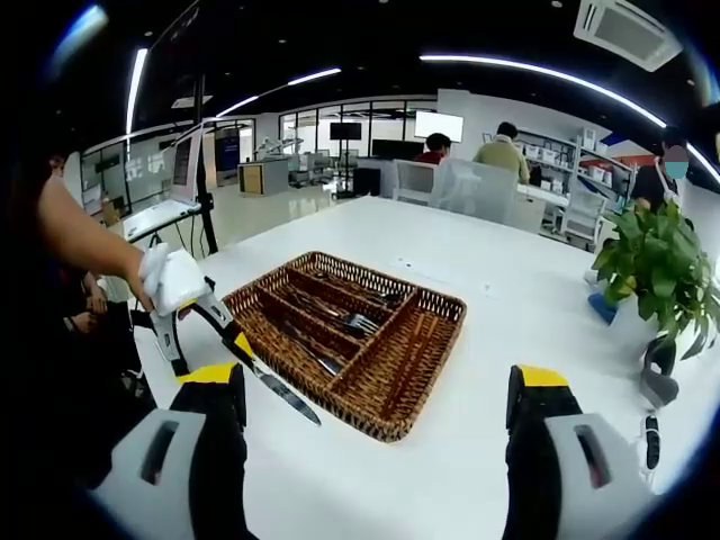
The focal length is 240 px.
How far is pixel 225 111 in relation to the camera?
15.066ft

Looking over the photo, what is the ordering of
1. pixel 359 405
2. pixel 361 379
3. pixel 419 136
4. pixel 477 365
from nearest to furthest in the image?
pixel 359 405 → pixel 361 379 → pixel 477 365 → pixel 419 136

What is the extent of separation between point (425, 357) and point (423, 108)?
615.1 centimetres

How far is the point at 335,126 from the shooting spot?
3.942 metres

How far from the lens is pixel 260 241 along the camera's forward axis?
0.687 m

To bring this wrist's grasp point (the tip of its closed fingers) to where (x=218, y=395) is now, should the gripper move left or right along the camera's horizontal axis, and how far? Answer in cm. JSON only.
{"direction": "left", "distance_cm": 7.1}

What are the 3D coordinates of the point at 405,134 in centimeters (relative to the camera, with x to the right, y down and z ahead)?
(77.2, -312.6, 521.3)

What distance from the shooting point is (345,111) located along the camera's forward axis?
5.425 meters

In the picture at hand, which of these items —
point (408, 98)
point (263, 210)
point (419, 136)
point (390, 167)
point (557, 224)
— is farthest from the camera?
point (408, 98)

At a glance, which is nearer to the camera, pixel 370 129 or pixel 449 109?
pixel 449 109

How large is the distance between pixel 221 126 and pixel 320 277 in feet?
23.124

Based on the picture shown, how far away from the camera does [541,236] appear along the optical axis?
2.803 ft

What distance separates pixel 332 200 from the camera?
14.347ft

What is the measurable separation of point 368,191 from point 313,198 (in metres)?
1.131

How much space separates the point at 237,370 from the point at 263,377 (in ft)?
0.769

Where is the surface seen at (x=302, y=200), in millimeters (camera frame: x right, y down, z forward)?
(-1392, -1173, 4337)

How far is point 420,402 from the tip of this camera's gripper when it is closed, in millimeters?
131

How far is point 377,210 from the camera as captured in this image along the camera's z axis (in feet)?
3.295

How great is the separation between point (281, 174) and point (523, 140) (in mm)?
5489

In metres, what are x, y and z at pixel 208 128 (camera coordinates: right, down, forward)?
(-4.498, -3.609, 4.516)

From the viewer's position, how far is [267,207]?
3.954 m

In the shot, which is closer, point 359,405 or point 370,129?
point 359,405

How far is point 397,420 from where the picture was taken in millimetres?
235

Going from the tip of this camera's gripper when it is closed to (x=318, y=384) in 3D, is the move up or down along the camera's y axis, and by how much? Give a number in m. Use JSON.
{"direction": "down", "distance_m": 0.079}

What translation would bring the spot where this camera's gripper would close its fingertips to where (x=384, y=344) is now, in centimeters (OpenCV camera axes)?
(0.4, 7.0, 21.4)

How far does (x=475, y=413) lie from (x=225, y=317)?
14.13 inches
